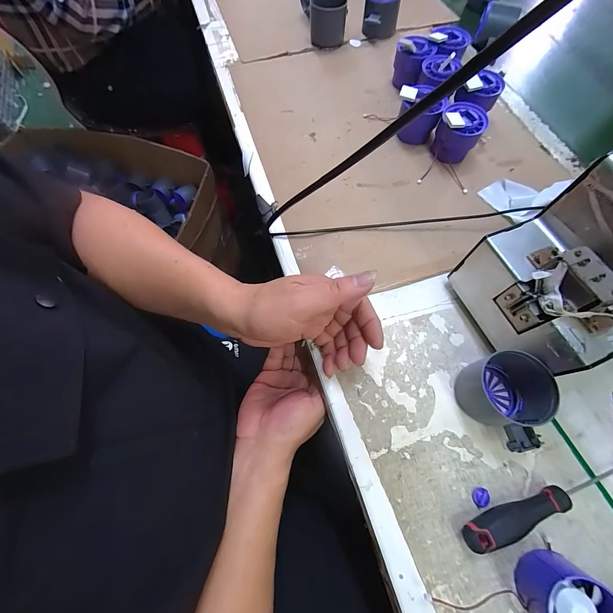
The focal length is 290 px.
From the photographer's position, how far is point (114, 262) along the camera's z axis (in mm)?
269

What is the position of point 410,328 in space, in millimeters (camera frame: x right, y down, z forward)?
(110, 23, 306)

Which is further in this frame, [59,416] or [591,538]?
[591,538]

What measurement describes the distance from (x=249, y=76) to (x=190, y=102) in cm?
42.5

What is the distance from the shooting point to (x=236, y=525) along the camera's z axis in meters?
0.241

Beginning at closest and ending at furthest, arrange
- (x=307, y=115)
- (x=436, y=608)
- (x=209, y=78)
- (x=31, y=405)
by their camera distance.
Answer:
(x=31, y=405) → (x=436, y=608) → (x=307, y=115) → (x=209, y=78)

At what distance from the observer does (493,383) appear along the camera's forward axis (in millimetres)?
282

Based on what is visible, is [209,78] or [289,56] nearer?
[289,56]

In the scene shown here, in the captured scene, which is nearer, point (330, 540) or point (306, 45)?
point (330, 540)

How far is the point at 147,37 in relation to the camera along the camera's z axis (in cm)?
62.8

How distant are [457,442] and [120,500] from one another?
10.70 inches

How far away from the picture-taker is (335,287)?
0.218 metres

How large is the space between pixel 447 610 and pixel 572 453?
6.70 inches

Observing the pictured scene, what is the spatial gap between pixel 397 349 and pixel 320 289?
126mm

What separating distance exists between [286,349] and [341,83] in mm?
435

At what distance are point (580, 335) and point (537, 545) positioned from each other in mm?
172

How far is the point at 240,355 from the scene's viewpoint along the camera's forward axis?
445 mm

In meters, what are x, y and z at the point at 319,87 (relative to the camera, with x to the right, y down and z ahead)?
(0.021, -0.347, 0.458)

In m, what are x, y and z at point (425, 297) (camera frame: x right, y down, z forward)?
(0.132, -0.010, 0.319)

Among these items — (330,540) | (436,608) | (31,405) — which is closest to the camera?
(31,405)

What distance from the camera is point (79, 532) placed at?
17.4 cm

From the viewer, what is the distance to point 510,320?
0.254 m

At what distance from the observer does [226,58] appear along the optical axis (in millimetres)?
497
